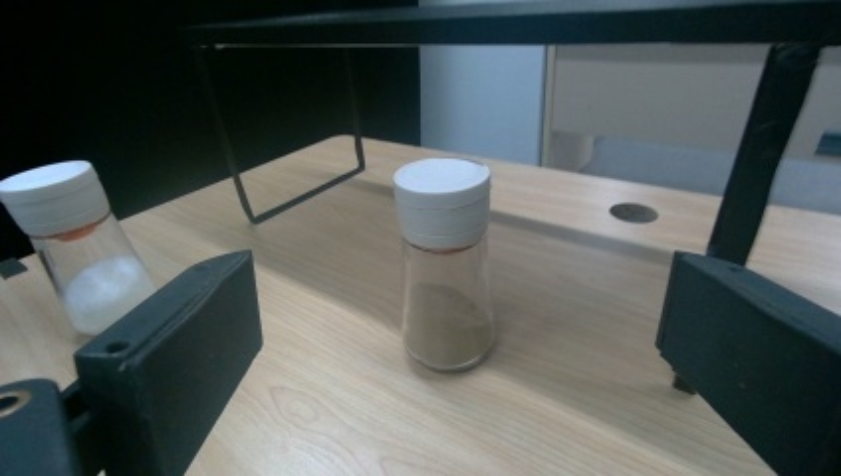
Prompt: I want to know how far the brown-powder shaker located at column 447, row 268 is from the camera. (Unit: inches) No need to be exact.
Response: 12

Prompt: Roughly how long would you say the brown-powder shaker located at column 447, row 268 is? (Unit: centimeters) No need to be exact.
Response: 16

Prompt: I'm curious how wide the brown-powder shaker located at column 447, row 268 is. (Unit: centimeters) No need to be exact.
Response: 6

